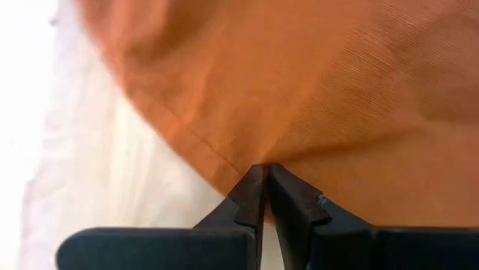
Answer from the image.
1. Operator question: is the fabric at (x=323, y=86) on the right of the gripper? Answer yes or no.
yes
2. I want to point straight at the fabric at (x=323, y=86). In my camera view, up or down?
up
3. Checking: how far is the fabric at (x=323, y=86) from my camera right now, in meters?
0.097
